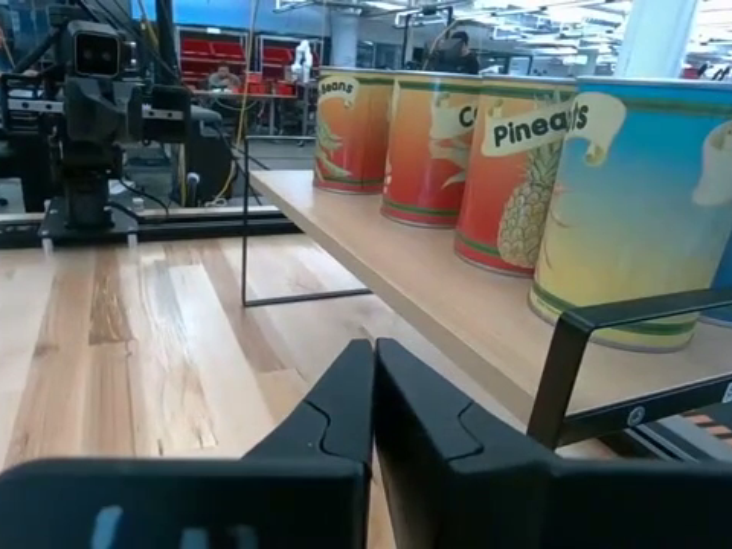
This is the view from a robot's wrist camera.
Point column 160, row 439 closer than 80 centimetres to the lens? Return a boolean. True
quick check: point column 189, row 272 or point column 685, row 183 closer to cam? Of point column 685, row 183 and point column 189, row 272, the one nearer the lens is point column 685, row 183.
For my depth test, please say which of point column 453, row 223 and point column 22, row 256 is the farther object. Between point column 453, row 223 and point column 22, row 256, the more distant from the lens is point column 22, row 256.
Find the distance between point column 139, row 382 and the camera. The distance from the camera to point column 139, row 382 is 39.5 centimetres.
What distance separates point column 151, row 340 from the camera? Looking through the camera, point column 151, row 340 is about 45.6 centimetres away.
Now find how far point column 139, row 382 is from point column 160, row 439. Taking depth into account, point column 160, row 439 and point column 139, row 382 are 8.0 centimetres apart.
